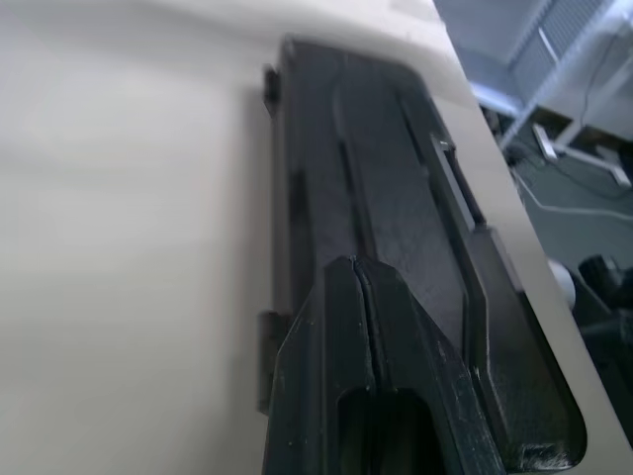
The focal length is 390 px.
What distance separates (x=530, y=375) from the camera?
0.362ft

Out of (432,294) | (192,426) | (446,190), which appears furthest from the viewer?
(446,190)

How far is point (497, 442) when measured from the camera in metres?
0.096

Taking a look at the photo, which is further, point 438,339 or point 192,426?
point 192,426

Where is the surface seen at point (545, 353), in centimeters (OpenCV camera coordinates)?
(6.9, 3.5, 11.6)

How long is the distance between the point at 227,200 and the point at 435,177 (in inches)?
3.30

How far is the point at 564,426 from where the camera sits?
0.338 ft

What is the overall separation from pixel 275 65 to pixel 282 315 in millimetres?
163

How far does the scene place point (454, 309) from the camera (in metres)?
0.118

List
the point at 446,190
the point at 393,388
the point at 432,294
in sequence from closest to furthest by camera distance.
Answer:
1. the point at 393,388
2. the point at 432,294
3. the point at 446,190

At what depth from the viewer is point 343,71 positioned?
0.628 feet

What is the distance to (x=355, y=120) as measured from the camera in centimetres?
16.9

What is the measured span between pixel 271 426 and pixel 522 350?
0.088 metres

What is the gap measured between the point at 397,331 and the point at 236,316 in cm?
7.0

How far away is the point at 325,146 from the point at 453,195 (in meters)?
0.054

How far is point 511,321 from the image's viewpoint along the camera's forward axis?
12.0 centimetres

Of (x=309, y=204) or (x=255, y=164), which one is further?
(x=255, y=164)

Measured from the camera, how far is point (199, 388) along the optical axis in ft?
0.339

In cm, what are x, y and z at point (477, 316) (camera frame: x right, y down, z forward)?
(4.9, 2.4, 11.9)

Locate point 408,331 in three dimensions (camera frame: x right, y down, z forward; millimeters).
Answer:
(15, 15, 64)

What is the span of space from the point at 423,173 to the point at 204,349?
0.350ft

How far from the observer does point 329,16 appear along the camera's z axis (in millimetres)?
290
